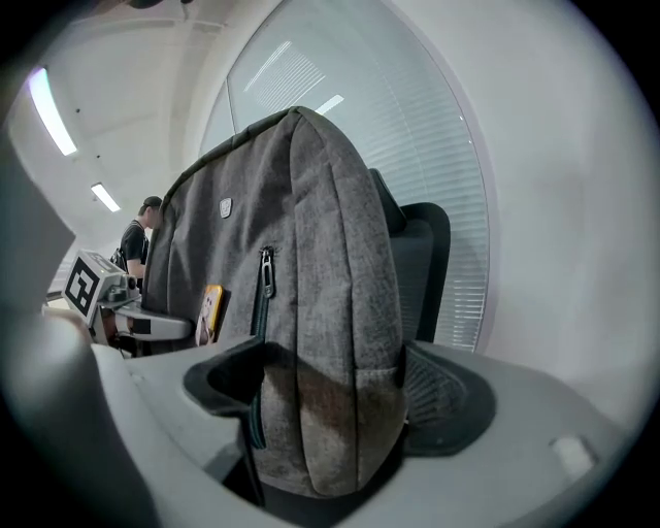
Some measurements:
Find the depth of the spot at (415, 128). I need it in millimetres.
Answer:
317
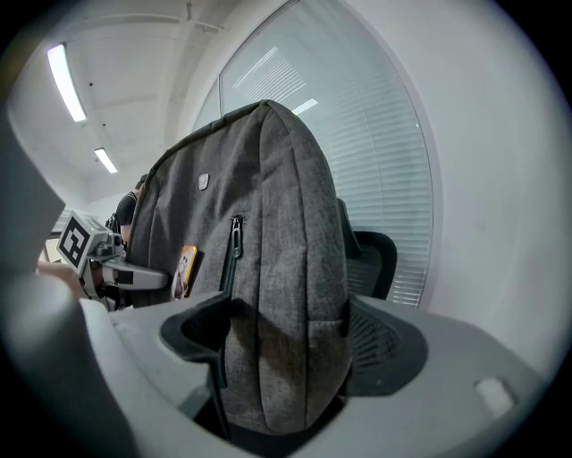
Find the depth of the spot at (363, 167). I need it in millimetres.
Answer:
384
